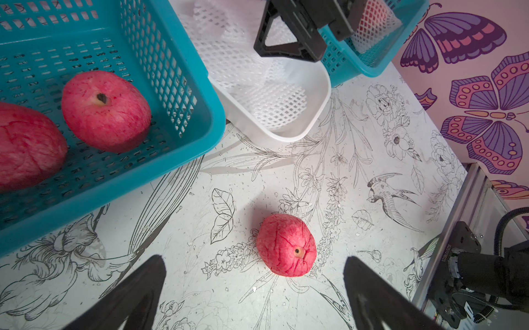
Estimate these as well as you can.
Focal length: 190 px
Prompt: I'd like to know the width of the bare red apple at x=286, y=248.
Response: About 7.3 cm, judging by the image.

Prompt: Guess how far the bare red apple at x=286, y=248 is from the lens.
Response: I'd estimate 20.5 cm.

